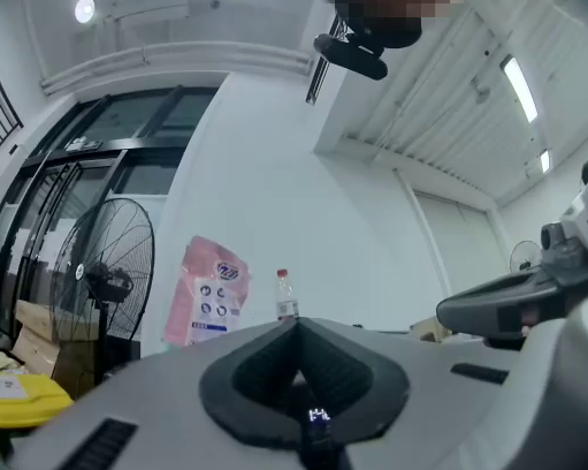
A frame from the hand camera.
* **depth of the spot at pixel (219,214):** 1.09 m
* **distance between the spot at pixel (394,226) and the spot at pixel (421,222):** 0.50 m
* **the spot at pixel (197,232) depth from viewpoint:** 1.00 m
